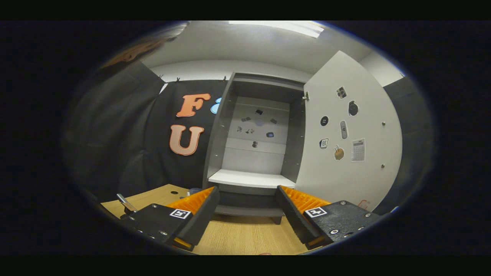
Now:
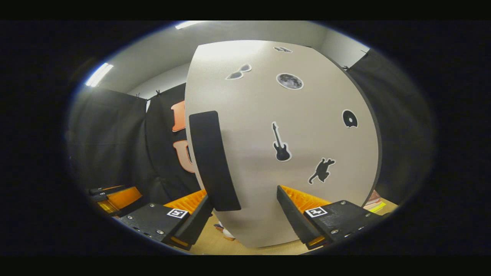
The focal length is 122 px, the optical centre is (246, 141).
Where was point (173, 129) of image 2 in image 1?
[177, 114]
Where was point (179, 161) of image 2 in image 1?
[169, 141]
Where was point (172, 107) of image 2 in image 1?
[185, 96]
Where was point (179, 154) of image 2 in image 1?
[172, 136]
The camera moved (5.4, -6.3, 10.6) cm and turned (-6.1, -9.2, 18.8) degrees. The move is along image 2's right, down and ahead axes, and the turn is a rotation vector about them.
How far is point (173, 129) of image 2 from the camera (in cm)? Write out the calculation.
Same point in image 1: (177, 114)
Lens distortion: too large to triangulate
Estimated depth ≈ 67.7 cm
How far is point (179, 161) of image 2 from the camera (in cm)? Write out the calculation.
Same point in image 1: (169, 141)
Lens distortion: too large to triangulate
Estimated depth ≈ 68.4 cm
